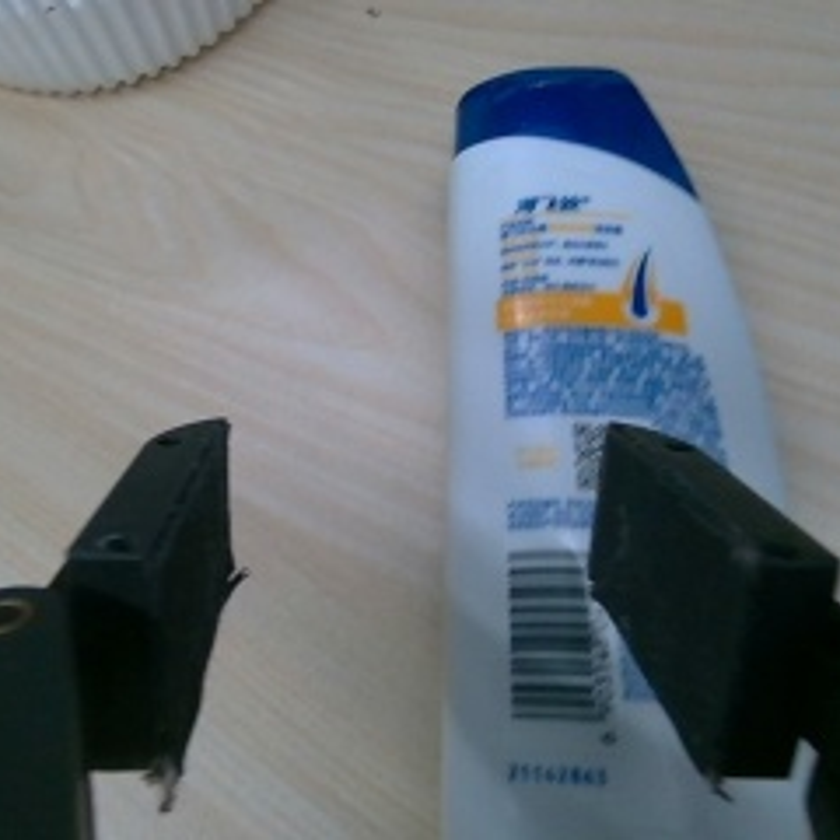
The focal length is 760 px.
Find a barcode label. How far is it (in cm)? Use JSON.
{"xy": [558, 628], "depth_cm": 12.0}
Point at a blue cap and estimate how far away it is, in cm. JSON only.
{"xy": [565, 103], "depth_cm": 16.3}
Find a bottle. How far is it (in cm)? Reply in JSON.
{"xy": [600, 327], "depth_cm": 13.8}
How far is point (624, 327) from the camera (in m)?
0.138
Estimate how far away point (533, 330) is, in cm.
13.9
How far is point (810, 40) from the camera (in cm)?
20.4
